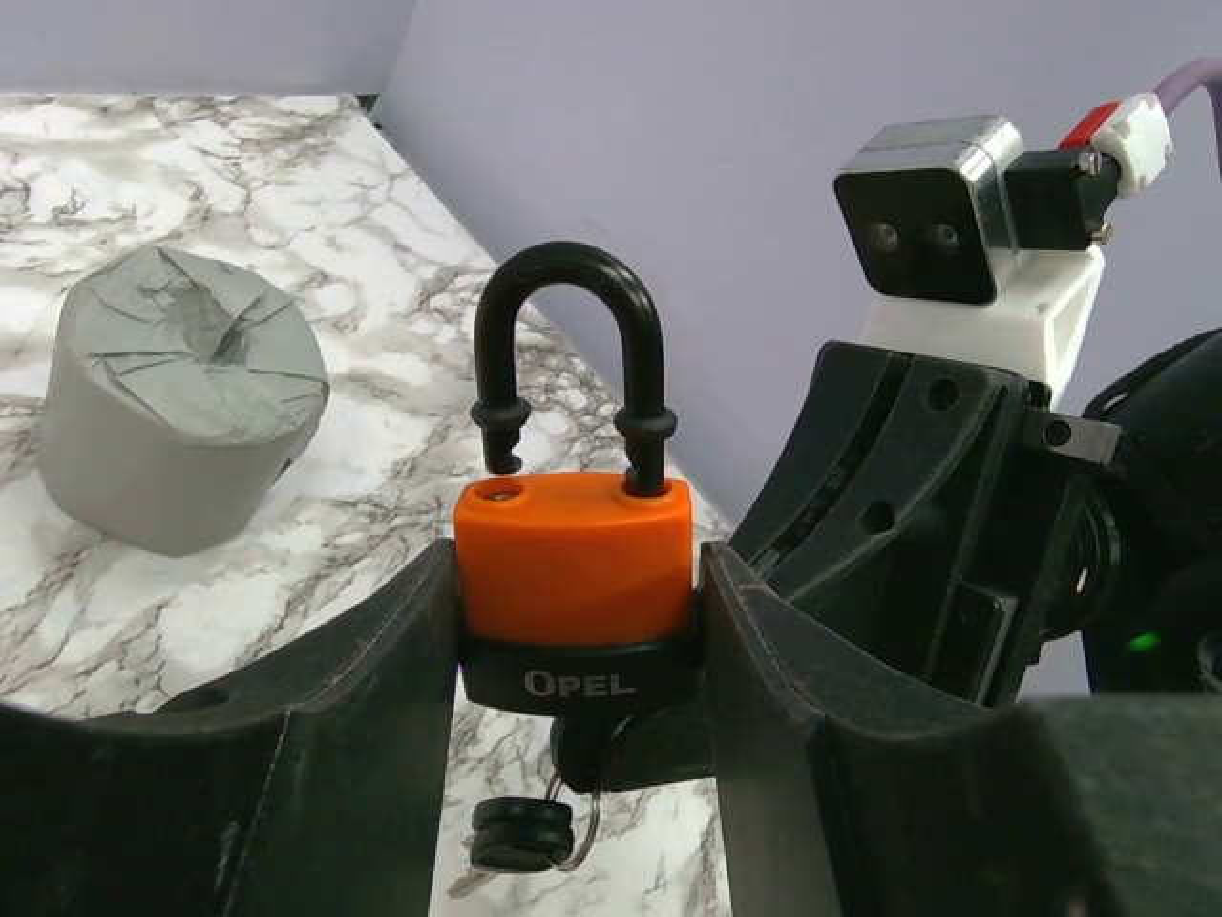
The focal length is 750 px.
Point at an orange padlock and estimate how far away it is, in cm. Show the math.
Position in the image: (575, 558)
Edges: (563, 242), (580, 712)
Span in the image = sqrt((580 - 563)^2 + (712 - 242)^2) = 470 px
Real span: about 8.0 cm
Depth = focal length * real span / span in the image = 750 * 8.0 / 470 = 12.8 cm
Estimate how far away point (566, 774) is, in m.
0.152
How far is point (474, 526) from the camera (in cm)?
12.7
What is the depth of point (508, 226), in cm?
72.5
